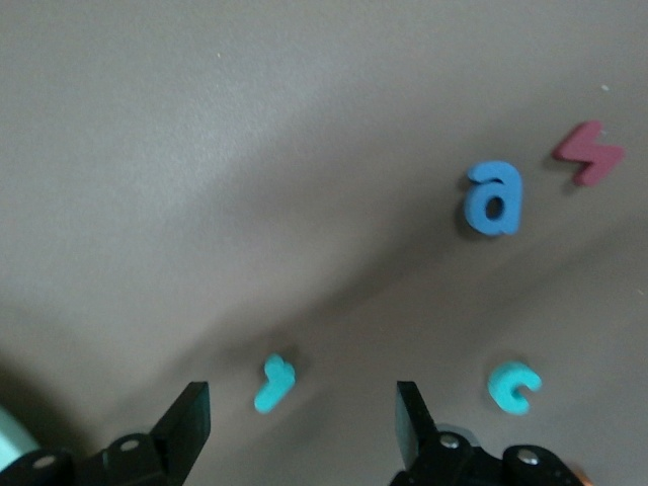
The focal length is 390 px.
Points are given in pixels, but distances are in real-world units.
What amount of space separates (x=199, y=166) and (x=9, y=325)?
0.115 meters

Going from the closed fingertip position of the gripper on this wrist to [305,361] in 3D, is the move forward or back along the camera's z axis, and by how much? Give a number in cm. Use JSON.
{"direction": "forward", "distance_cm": 3.0}

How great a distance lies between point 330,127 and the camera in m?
0.172

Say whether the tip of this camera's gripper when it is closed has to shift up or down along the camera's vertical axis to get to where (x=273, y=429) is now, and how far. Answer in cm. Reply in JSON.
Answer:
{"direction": "down", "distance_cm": 3.1}

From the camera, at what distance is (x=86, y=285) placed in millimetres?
178

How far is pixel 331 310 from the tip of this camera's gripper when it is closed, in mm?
43

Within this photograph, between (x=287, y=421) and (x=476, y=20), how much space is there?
20.7 centimetres

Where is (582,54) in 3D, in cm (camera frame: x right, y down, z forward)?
(11.4, -8.6, 17.3)

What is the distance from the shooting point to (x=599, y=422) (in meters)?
0.214

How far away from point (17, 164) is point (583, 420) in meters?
0.306

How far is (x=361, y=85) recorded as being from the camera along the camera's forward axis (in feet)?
0.556

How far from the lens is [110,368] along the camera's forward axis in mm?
186

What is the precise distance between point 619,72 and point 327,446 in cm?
22.7

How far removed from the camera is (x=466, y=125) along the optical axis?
17.6cm

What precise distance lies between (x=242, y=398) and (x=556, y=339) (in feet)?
0.536

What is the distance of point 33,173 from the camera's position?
16.7cm

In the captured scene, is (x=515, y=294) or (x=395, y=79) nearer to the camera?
(x=395, y=79)

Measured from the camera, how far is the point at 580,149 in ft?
0.573

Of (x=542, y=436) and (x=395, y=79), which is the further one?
(x=542, y=436)

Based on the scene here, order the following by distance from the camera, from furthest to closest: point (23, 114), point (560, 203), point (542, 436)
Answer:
point (542, 436) → point (560, 203) → point (23, 114)

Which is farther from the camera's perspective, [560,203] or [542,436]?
[542,436]

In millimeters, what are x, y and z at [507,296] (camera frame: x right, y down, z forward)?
(90, 24, 195)

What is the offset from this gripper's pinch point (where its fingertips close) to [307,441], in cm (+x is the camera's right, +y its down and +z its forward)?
(0.0, 3.9, 3.9)

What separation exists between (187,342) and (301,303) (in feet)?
0.189

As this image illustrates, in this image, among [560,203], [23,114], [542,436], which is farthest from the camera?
[542,436]

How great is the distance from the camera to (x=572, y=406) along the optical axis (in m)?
0.211

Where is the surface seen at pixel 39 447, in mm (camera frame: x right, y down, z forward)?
(-139, 96, 188)
